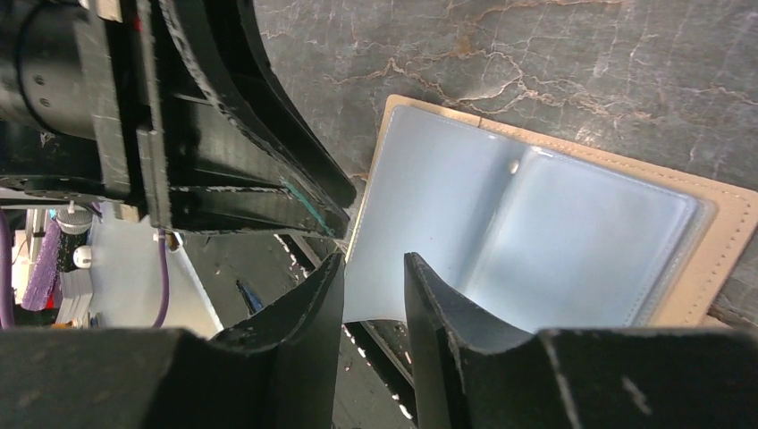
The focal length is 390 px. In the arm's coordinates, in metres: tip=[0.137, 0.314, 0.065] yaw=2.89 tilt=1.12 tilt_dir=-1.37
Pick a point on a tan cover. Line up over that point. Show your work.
Tan cover: pixel (687, 299)
Going straight down, the gripper lands at: (443, 256)
Gap right in the image ≈ 0.092 m
Gap up in the image ≈ -0.012 m
Image right, in the arm's axes = (cos(yaw), sin(yaw)) = (cos(2.89), sin(2.89)) = (-0.969, 0.249)
Image up, in the arm's axes = (-sin(yaw), cos(yaw)) = (-0.249, -0.969)
Move = gap right × image right + gap up × image up = 0.092 × (-0.969, 0.249) + (-0.012) × (-0.249, -0.969) = (-0.086, 0.035) m
Target = tip + move = (0.137, 0.314) + (-0.086, 0.035) = (0.051, 0.349) m
Distance to move = √((-0.086)² + 0.035²) = 0.093 m
Lined up before moving (within 0.02 m)? 0.093 ≥ 0.02, so no
